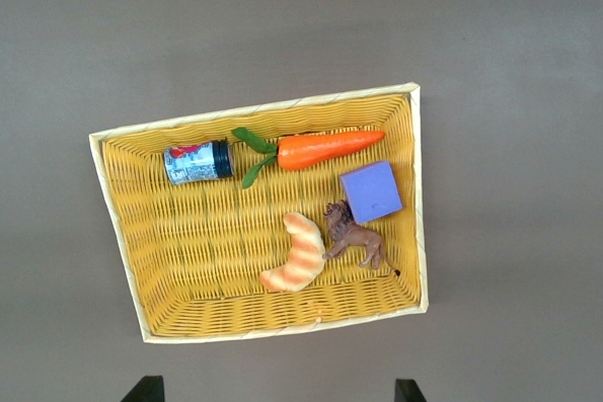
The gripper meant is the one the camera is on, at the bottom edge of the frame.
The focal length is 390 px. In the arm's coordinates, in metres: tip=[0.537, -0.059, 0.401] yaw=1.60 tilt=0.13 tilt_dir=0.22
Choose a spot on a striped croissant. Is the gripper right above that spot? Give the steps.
Striped croissant: at (305, 262)
Spot straight below the gripper: (291, 221)
Offset right in the image ≈ 0.018 m
Offset up in the image ≈ -0.054 m
Image right, in the arm's axes = (cos(yaw), sin(yaw)) = (cos(1.60), sin(1.60)) = (-0.029, 1.000)
Image up, in the arm's axes = (-sin(yaw), cos(yaw)) = (-1.000, -0.029)
Move = offset right · image right + offset up · image up = 0.018 · (-0.029, 1.000) + (-0.054) · (-1.000, -0.029) = (0.053, 0.020) m
New position = tip + move = (0.537, -0.059) + (0.053, 0.020) = (0.590, -0.039) m
Length of the move = √(0.053² + 0.020²) = 0.057 m
Lined up (within 0.02 m)? 0.057 ≥ 0.02, so no
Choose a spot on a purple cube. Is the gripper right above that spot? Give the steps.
Purple cube: at (369, 186)
Spot straight below the gripper: (291, 221)
Offset right in the image ≈ 0.097 m
Offset up in the image ≈ 0.048 m
Image right, in the arm's axes = (cos(yaw), sin(yaw)) = (cos(1.60), sin(1.60)) = (-0.029, 1.000)
Image up, in the arm's axes = (-sin(yaw), cos(yaw)) = (-1.000, -0.029)
Move = offset right · image right + offset up · image up = 0.097 · (-0.029, 1.000) + 0.048 · (-1.000, -0.029) = (-0.051, 0.096) m
New position = tip + move = (0.537, -0.059) + (-0.051, 0.096) = (0.486, 0.037) m
Length of the move = √((-0.051)² + 0.096²) = 0.109 m
Lined up (within 0.02 m)? 0.109 ≥ 0.02, so no
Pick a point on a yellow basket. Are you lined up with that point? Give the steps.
Yellow basket: at (198, 242)
Spot straight below the gripper: (291, 221)
Offset right in the image ≈ -0.132 m
Offset up in the image ≈ -0.031 m
Image right, in the arm's axes = (cos(yaw), sin(yaw)) = (cos(1.60), sin(1.60)) = (-0.029, 1.000)
Image up, in the arm's axes = (-sin(yaw), cos(yaw)) = (-1.000, -0.029)
Move = offset right · image right + offset up · image up = -0.132 · (-0.029, 1.000) + (-0.031) · (-1.000, -0.029) = (0.035, -0.131) m
New position = tip + move = (0.537, -0.059) + (0.035, -0.131) = (0.572, -0.190) m
Length of the move = √(0.035² + (-0.131)²) = 0.136 m
Lined up (within 0.02 m)? 0.136 ≥ 0.02, so no
